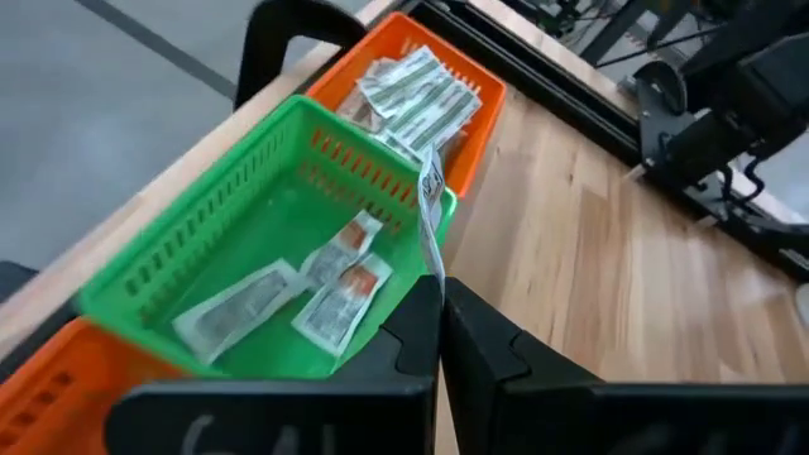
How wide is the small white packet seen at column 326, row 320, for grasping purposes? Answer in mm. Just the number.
26

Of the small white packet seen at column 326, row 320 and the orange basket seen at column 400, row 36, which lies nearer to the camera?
small white packet

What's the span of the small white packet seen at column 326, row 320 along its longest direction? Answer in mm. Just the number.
61

